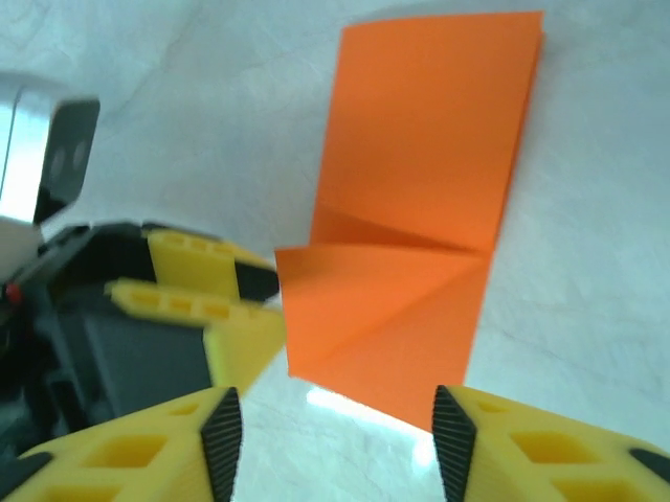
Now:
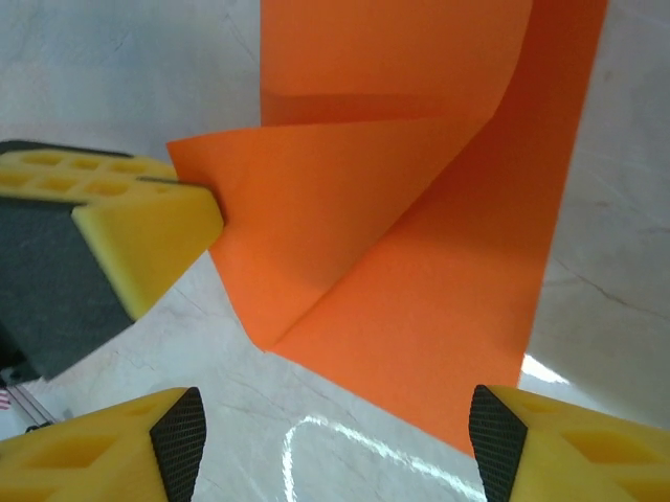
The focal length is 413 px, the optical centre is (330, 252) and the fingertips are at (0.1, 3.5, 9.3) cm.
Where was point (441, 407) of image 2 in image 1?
[413, 407]
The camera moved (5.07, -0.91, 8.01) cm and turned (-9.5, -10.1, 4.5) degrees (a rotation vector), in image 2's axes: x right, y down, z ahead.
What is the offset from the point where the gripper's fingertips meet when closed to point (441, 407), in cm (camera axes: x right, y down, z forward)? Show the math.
Same point in image 1: (413, 407)
Lens distortion: small
With the camera's turn undone = (413, 407) rotated by (9.5, 10.1, -4.5) degrees = (496, 329)
Parallax in y = 329 - 407 = -78 px
Pixels from centre = 329 - 252 = 77 px
Depth = (focal length * move down - pixels from centre * move ahead) / parallax = (413 * (-0.91) - 77 * 8.01) / (-78) = (-375.83 - 616.77) / (-78) = -992.6 / (-78) = 12.7 cm
Right of the camera = (x - centre x) * depth / focal length = (441 - 330) * 12.7 / 413 = 3.4 cm
Down from the camera = (y - centre y) * depth / focal length = (407 - 252) * 12.7 / 413 = 4.8 cm
Offset = (right, down, depth) - fingertips = (3.4, 4.8, 12.7) - (0.1, 3.5, 9.3) = (3.3, 1.3, 3.4) cm
Between the fingers? no
